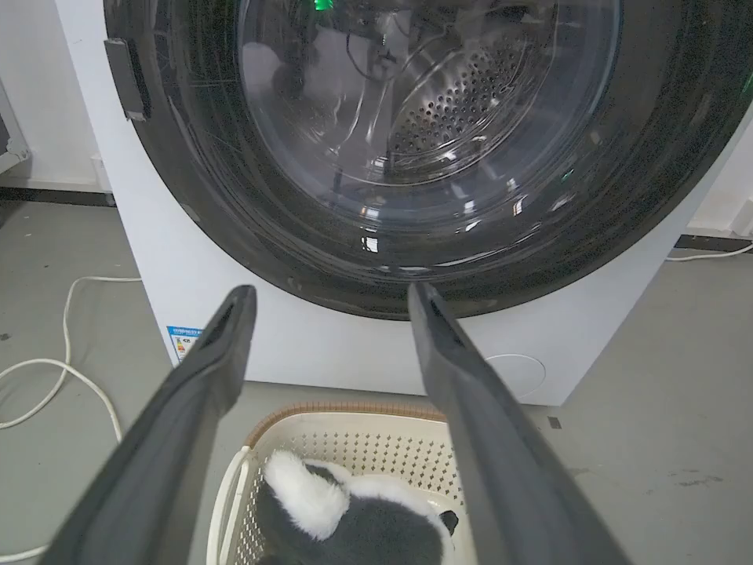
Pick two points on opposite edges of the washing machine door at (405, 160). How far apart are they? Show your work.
Physical span ≈ 46.4 cm
Endpoints: (151, 160), (713, 160)
Span in the image = 713 - 151 = 562 px
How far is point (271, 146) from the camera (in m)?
0.374
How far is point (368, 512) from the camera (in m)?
0.371
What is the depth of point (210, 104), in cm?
33.0
